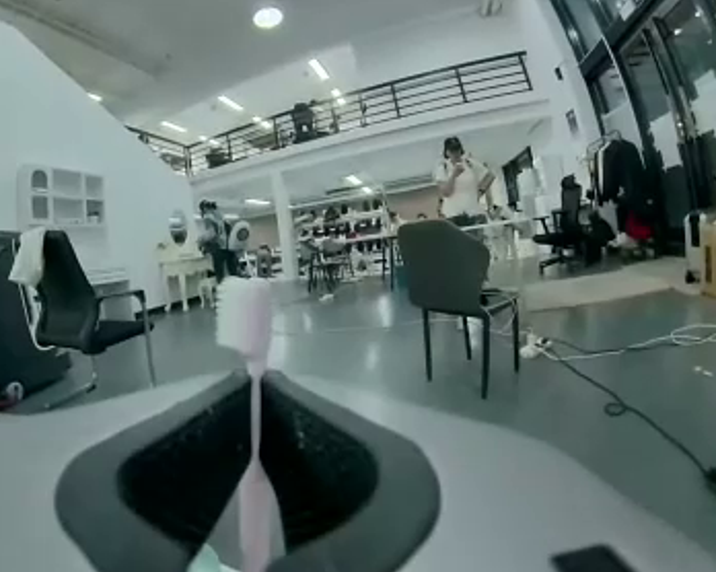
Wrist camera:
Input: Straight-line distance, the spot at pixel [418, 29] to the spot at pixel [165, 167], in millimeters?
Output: 5702 mm
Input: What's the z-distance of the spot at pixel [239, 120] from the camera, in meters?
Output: 8.568 m
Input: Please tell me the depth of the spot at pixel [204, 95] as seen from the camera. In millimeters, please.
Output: 6470 mm
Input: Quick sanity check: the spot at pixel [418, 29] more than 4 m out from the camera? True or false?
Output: true
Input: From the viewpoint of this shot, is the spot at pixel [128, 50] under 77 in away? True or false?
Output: false
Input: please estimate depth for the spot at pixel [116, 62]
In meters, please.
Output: 4.559 m
